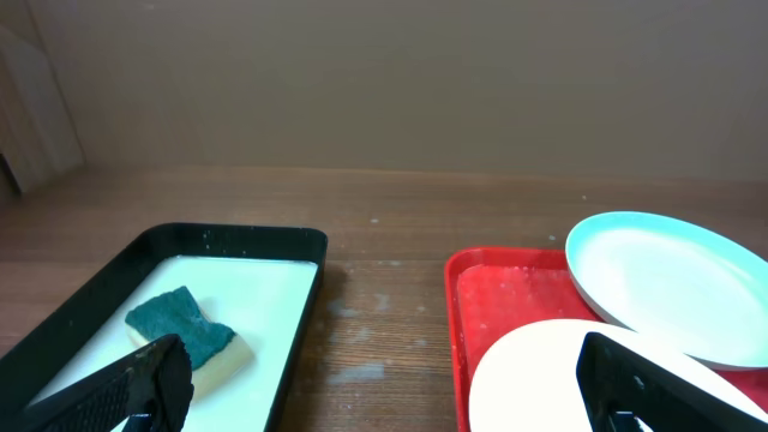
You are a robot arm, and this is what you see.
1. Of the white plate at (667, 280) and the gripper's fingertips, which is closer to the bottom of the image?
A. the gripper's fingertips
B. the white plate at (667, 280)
A
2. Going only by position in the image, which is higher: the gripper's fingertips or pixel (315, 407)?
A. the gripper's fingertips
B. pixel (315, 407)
A
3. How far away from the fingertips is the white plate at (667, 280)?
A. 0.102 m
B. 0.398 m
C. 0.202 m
B
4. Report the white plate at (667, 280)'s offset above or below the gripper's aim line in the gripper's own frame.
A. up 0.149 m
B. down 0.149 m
B
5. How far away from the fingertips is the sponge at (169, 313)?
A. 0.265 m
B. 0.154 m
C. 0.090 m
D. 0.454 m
A
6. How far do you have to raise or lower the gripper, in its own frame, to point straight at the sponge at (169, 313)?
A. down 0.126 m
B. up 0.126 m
A
